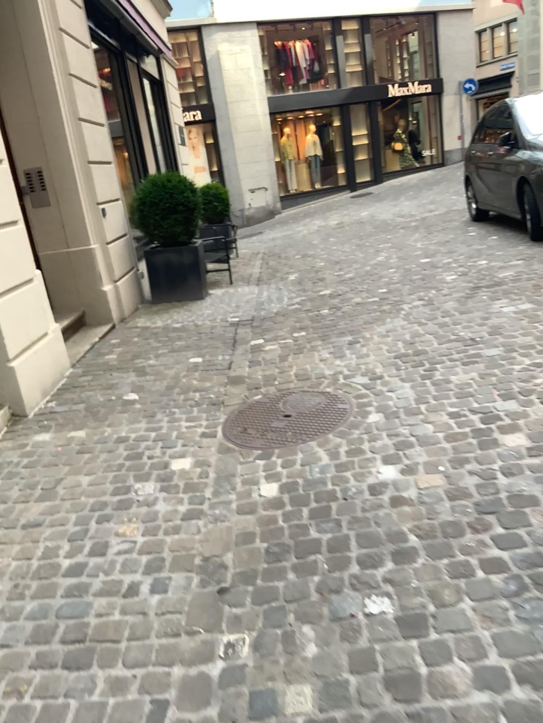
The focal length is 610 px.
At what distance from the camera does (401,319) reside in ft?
14.3

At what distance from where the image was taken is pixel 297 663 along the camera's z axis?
1.68 metres

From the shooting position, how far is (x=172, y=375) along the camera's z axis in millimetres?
4113

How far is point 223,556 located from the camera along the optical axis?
2.19 meters

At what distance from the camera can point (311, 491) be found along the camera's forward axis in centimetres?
249

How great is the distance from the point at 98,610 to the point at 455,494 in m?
1.31

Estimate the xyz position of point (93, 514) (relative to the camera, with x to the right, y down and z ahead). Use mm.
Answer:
(-737, 669, 2535)

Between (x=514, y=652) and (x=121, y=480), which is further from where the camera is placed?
(x=121, y=480)

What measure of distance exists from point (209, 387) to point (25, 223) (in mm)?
1570

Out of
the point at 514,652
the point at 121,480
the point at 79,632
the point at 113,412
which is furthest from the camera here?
the point at 113,412

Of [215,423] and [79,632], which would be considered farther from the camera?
[215,423]

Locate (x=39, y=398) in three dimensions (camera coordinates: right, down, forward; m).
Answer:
(-1.41, 0.27, 3.73)

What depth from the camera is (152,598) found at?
6.65 ft

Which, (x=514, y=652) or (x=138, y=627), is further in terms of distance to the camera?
(x=138, y=627)

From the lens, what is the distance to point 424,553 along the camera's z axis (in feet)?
6.51

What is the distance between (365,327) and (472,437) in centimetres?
187

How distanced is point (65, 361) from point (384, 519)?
9.26 ft

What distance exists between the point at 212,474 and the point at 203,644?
3.30ft

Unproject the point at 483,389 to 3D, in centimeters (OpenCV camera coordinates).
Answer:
(105, 18, 301)

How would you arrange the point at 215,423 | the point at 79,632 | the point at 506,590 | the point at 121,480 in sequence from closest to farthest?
the point at 506,590, the point at 79,632, the point at 121,480, the point at 215,423

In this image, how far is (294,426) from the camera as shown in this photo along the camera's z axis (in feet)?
10.2

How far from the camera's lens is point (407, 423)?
285 centimetres

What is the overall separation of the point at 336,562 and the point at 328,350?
2.18 m
